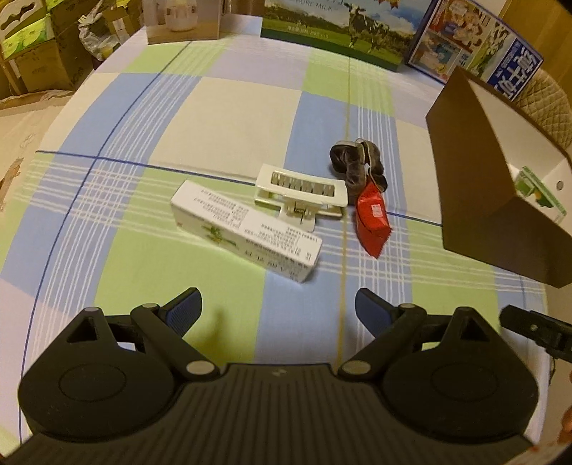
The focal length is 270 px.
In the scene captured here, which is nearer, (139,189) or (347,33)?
(139,189)

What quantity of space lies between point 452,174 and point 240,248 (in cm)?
26.7

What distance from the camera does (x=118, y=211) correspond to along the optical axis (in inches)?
9.08

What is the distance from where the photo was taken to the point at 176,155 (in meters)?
0.269

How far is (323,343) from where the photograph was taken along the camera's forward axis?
0.207 m

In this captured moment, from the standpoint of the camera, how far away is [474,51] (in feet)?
1.142

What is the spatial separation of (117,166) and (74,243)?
0.097 meters

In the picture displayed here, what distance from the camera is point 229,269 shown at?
0.738ft

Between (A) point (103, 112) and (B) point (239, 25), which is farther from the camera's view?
(B) point (239, 25)

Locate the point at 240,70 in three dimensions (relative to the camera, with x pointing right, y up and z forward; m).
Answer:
(-0.059, 0.237, 0.351)

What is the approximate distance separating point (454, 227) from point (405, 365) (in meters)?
0.258

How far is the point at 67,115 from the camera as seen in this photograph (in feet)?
0.897

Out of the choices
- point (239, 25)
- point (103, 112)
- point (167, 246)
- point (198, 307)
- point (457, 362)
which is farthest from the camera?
point (239, 25)

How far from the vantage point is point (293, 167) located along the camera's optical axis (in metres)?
0.283

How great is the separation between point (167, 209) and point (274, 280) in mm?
122

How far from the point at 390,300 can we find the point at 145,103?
376mm

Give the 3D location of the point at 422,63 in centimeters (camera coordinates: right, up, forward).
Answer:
(31.0, 35.6, 43.5)

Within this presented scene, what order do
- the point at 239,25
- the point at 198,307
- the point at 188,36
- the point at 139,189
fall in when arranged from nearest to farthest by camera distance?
1. the point at 198,307
2. the point at 139,189
3. the point at 188,36
4. the point at 239,25

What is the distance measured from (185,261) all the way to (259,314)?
0.257 ft

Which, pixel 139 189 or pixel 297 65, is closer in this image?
pixel 139 189

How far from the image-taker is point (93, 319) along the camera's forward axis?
7.3 centimetres

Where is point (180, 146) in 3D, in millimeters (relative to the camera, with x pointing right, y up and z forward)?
(-111, 90, 274)

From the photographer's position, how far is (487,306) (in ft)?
0.790
